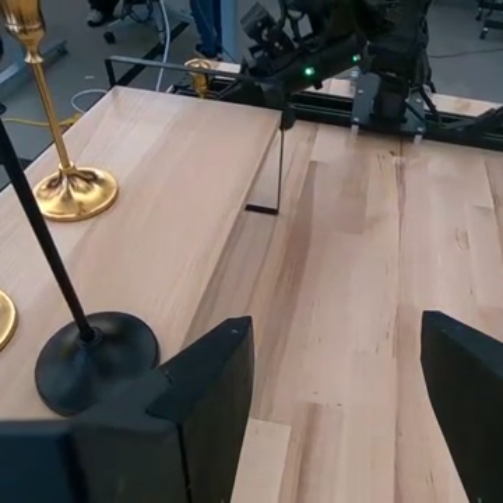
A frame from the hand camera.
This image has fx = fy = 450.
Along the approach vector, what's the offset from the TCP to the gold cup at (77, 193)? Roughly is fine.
26 centimetres
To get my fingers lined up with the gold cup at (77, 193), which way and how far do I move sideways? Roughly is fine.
left 19 centimetres
